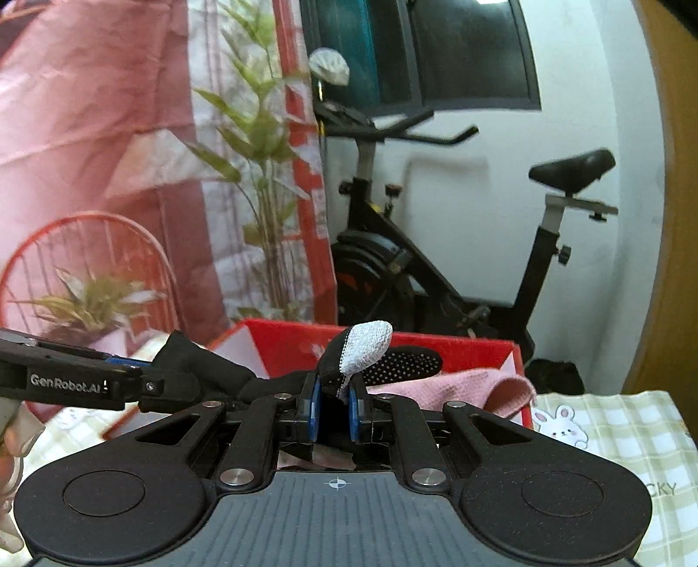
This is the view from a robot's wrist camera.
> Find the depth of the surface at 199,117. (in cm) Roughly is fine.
About 60 cm.
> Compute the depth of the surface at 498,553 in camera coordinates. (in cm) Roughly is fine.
About 3 cm.
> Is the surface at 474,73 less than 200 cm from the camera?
Yes.
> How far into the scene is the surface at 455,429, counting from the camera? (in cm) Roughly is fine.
About 8 cm.
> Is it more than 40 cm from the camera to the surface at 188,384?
No.
